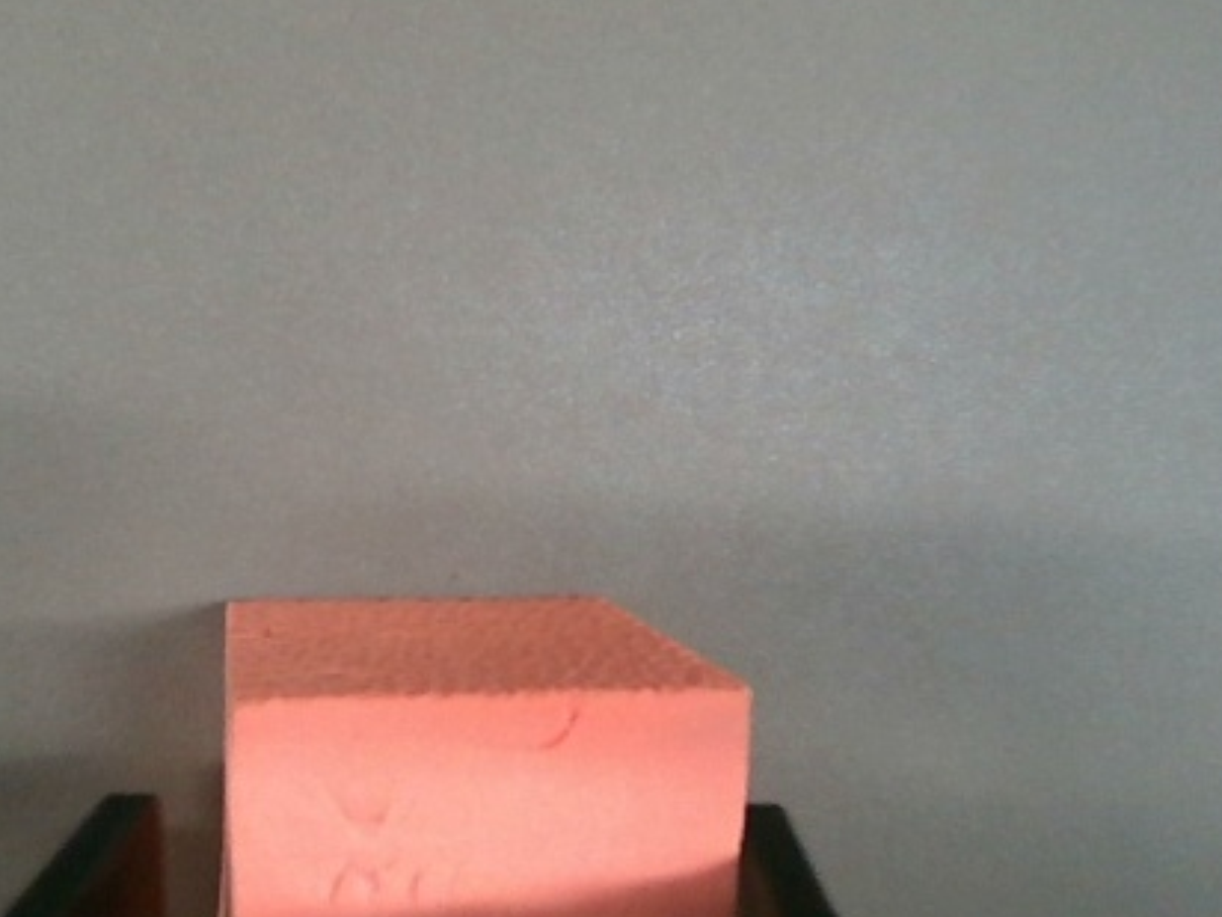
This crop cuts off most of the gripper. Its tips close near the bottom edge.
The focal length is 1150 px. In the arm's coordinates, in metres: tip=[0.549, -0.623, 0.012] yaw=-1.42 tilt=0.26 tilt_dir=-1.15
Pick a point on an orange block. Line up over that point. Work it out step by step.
Orange block: at (479, 868)
Going straight down, the gripper lands at: (444, 883)
Gap right in the picture: about -0.004 m
Gap up in the picture: about 0.018 m
Picture right, in the arm's axes = (cos(yaw), sin(yaw)) = (cos(-1.42), sin(-1.42)) = (0.150, -0.989)
Picture up, in the arm's axes = (-sin(yaw), cos(yaw)) = (0.989, 0.150)
Move = gap right * picture right + gap up * picture up = -0.004 * (0.150, -0.989) + 0.018 * (0.989, 0.150) = (0.017, 0.007) m
Target = tip + move = (0.549, -0.623) + (0.017, 0.007) = (0.566, -0.616) m
Length of the move = sqrt(0.017^2 + 0.007^2) = 0.018 m
Lined up before moving (within 0.02 m)? 0.018 < 0.02, so yes
